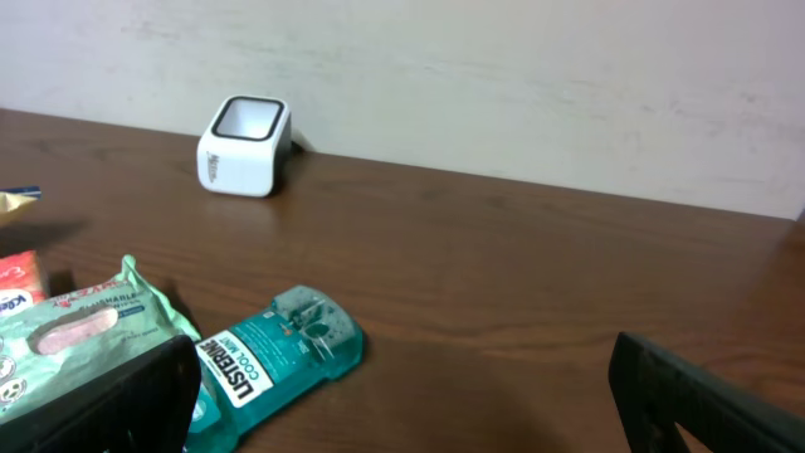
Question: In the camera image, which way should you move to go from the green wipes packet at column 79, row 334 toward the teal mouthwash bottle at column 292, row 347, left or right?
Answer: Right

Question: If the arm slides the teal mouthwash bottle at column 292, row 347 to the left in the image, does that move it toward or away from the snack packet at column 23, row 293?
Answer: Toward

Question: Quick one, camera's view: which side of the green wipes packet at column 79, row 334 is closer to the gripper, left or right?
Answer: Right

